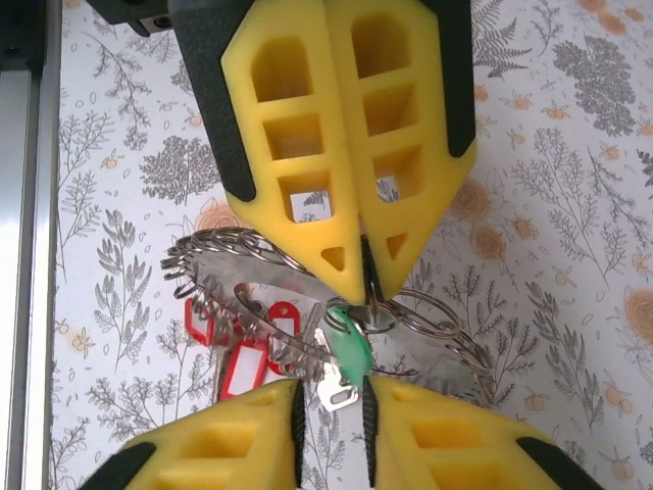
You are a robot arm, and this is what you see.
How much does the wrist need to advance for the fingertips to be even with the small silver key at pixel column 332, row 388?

Approx. 4.9 in.

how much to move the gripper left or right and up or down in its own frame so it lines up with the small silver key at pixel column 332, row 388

Right by 0.1 in and down by 4.8 in.

